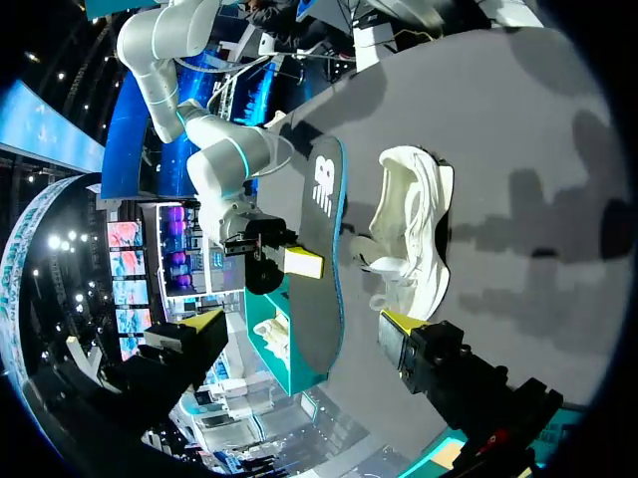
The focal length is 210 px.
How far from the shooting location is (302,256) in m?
0.208

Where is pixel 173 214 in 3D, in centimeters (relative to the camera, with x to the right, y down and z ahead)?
(-384.4, -66.4, 496.3)

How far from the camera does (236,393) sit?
12.674 ft

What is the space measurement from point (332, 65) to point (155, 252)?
6215 mm

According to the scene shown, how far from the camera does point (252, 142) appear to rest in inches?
14.54

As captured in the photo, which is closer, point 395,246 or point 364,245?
point 364,245

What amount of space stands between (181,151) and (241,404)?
212.70 inches

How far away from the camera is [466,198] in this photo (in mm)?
258

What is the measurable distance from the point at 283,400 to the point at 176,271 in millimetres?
4464

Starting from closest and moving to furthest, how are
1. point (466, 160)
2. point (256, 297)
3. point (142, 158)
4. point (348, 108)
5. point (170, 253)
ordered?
point (466, 160)
point (348, 108)
point (256, 297)
point (142, 158)
point (170, 253)

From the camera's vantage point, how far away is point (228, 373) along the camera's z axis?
4134 millimetres

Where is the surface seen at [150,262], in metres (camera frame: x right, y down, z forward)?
(-4.743, 0.705, 4.830)

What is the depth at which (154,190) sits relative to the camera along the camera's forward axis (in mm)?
1827

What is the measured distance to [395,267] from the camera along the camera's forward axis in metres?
0.237

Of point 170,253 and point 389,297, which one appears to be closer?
point 389,297

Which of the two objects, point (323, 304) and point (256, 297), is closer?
point (323, 304)

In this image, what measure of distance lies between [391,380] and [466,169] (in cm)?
45.3

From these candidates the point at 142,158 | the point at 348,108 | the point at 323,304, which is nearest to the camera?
the point at 323,304

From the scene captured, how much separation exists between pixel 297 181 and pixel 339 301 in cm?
54.8

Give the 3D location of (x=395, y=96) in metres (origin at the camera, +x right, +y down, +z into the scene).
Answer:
(0.171, -0.292, 0.336)

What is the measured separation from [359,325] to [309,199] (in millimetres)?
367

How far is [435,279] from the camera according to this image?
26.9cm

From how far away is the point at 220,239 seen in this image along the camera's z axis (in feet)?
1.074
